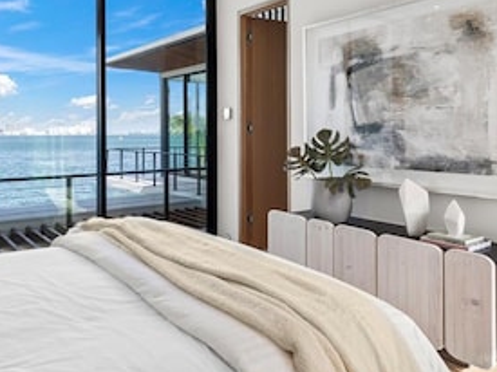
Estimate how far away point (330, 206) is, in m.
3.424
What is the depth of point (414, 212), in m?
2.969
